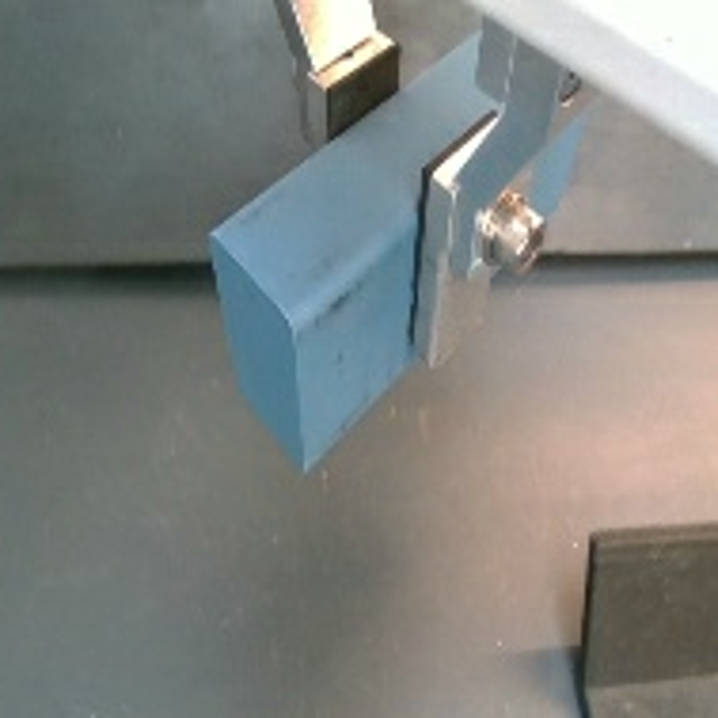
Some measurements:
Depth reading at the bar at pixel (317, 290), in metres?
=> 0.119 meters.
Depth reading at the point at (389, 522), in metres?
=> 0.225 meters.
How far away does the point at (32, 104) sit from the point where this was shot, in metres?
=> 0.253 meters.
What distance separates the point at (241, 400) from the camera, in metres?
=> 0.246 meters.
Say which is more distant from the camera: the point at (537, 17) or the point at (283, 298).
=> The point at (283, 298).
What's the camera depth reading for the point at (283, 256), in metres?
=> 0.122 meters.
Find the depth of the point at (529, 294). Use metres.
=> 0.284 meters.
